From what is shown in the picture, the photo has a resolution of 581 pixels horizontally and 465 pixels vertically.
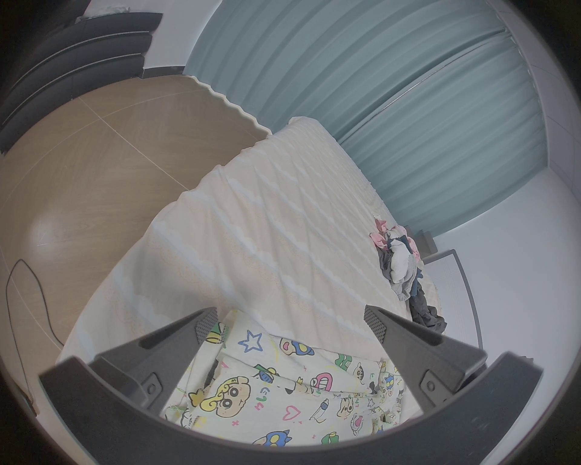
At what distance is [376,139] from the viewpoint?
1.110 meters

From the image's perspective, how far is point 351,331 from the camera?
28.3 centimetres

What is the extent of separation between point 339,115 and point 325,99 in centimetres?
17.7

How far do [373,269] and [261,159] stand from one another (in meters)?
0.471

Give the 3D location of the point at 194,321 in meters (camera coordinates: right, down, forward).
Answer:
(-0.051, 0.047, 0.069)

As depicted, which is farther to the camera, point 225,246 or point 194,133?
point 194,133

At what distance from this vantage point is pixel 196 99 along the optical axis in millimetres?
895

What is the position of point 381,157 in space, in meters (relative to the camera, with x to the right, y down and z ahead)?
(0.825, -0.678, 1.210)

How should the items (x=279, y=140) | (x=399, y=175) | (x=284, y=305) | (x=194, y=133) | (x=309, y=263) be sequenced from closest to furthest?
(x=284, y=305) < (x=309, y=263) < (x=279, y=140) < (x=194, y=133) < (x=399, y=175)

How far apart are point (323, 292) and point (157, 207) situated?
0.667 metres

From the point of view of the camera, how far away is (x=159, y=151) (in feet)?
1.903

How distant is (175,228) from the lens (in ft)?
0.547

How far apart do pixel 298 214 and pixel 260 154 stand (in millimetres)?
177

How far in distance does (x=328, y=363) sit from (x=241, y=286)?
0.582 ft

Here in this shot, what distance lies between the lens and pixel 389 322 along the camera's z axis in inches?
2.58

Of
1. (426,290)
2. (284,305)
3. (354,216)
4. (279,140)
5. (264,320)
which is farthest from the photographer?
(426,290)

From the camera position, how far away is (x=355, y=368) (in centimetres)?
23.4

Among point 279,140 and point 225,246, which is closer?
point 225,246

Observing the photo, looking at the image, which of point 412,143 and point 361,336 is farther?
point 412,143

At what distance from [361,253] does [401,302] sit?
36.7cm

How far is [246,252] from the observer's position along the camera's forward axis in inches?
8.45

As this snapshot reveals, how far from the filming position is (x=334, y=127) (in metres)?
1.157

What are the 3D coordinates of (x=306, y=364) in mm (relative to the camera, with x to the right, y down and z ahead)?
(22, 178, 175)
